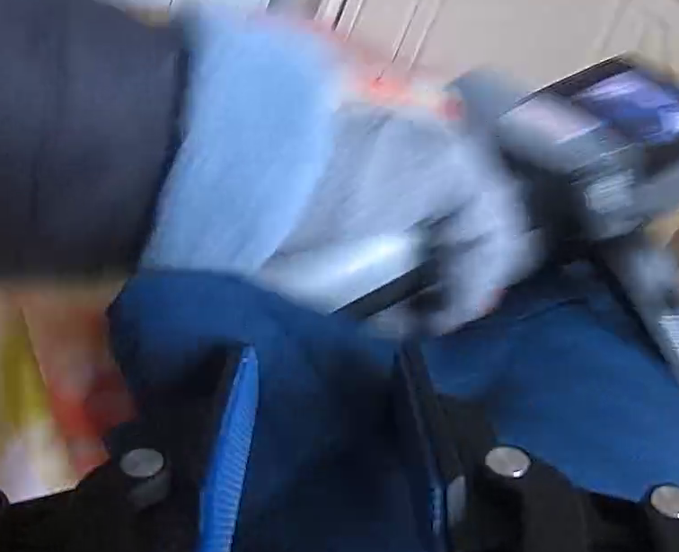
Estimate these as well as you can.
> is the camera less than 300 centimeters away from the point at x=403, y=25
Yes.
> depth from camera for the point at x=81, y=416
Reply in plain English.
From the viewpoint of this photo, the point at x=81, y=416 is 18.1 centimeters away.
> How far is the point at x=403, y=4 away from the point at x=632, y=39? Reply in plain English.
Measured point to point, the point at x=403, y=4 and the point at x=632, y=39 are 78.2 centimeters apart.
